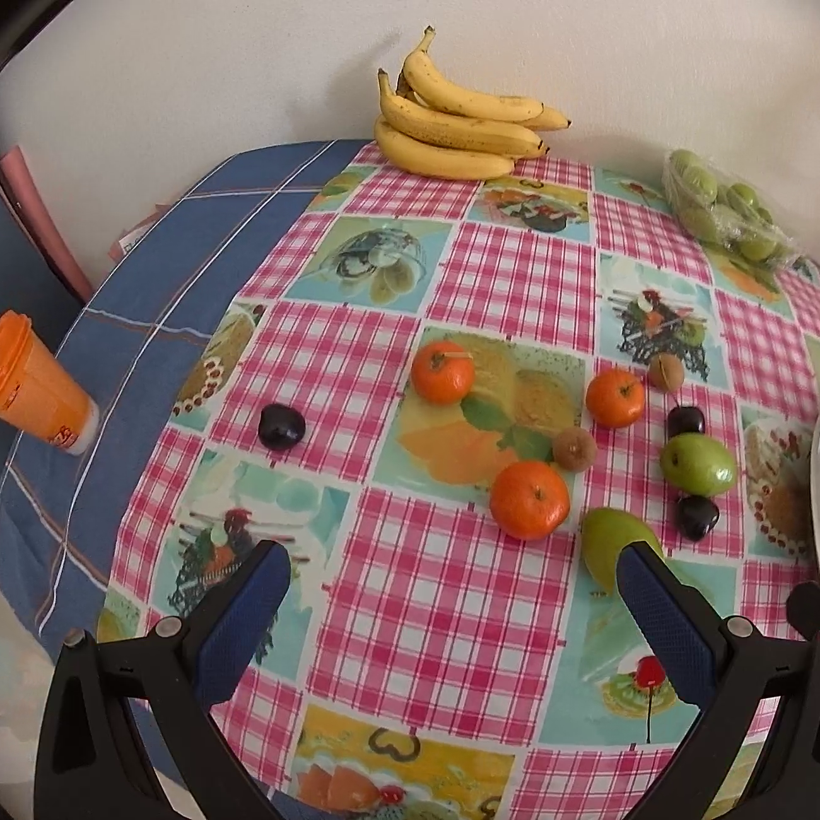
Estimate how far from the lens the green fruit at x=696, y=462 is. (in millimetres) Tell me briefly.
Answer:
The range from the camera to the green fruit at x=696, y=462 is 187 mm.
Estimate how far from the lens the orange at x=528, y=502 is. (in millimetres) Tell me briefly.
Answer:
The range from the camera to the orange at x=528, y=502 is 180 mm.
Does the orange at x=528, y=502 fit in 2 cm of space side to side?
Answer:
No.
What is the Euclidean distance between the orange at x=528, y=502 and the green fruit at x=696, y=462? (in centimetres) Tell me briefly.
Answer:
The Euclidean distance from the orange at x=528, y=502 to the green fruit at x=696, y=462 measures 10.4 cm.
